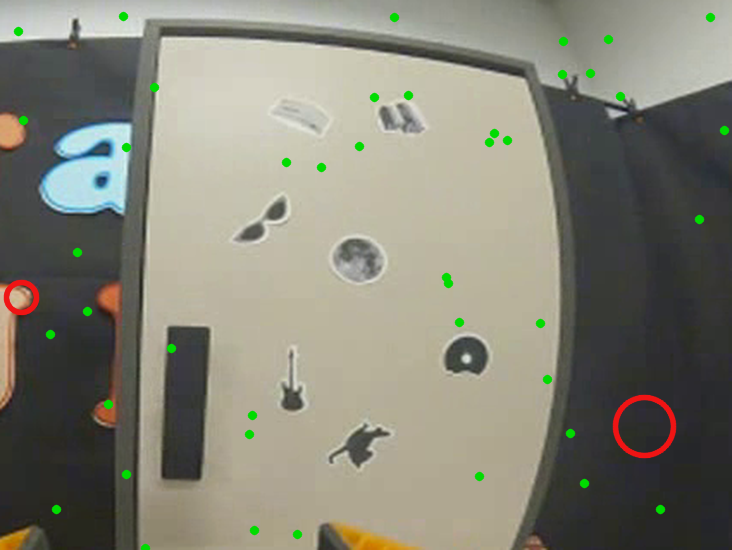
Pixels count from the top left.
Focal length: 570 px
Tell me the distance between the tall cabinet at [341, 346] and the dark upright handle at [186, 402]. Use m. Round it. Around 0.14 m, point to point.
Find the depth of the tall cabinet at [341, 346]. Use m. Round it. Close to 0.45 m.
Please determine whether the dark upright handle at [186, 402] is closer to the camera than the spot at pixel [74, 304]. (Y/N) Y
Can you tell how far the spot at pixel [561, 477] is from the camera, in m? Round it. Maybe 1.21 m.
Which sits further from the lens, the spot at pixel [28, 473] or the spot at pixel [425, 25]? The spot at pixel [425, 25] is further.
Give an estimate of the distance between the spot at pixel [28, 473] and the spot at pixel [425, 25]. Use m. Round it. My estimate is 2.03 m.
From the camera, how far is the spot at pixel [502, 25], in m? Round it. I'd estimate 2.04 m.
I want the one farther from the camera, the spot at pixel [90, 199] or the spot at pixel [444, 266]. It would be the spot at pixel [90, 199].
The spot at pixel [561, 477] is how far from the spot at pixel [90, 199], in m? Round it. Best guess: 1.26 m.
